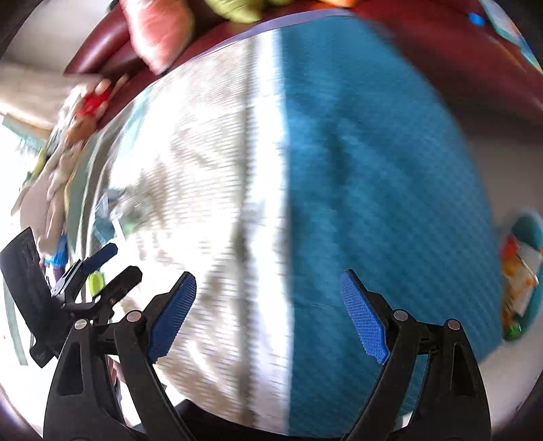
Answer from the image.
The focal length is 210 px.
what depth is the teal cloth @ (379, 176) at
Give it in m. Approx. 0.179 m.
Which sits closer to the camera, point (159, 167) or point (217, 363), in this frame? Point (217, 363).
How far is point (356, 138) located from the teal cloth @ (379, 176) (m)? Approx. 0.049 m.
what is distance of point (361, 191) to the camera
Give it in m. Approx. 0.183 m.
how far away is point (384, 153) from the camera in this shot
Give it in m. Approx. 0.181 m.
